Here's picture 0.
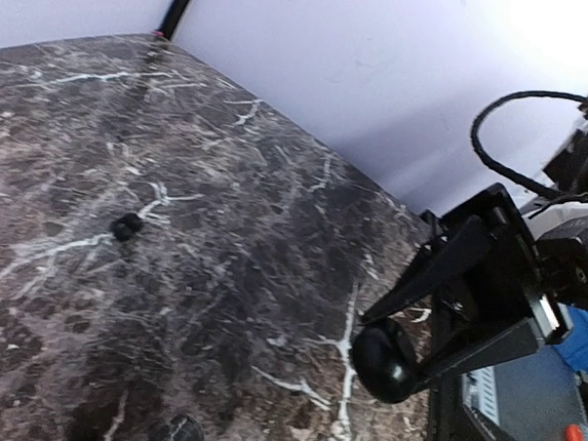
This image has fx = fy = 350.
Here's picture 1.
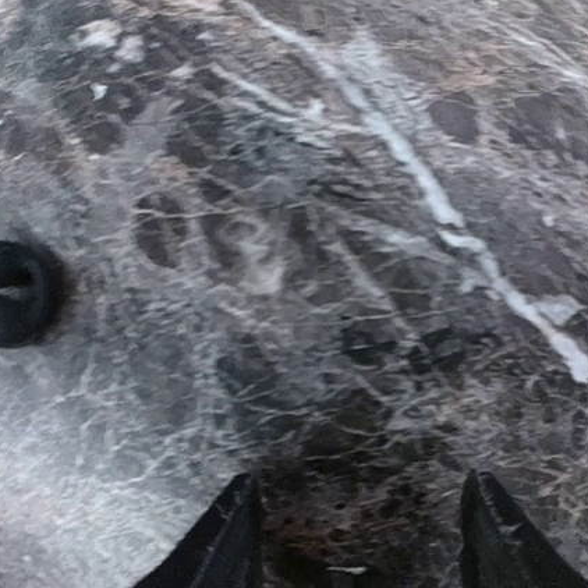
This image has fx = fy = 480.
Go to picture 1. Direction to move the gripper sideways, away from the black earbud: right.
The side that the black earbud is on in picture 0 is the right.
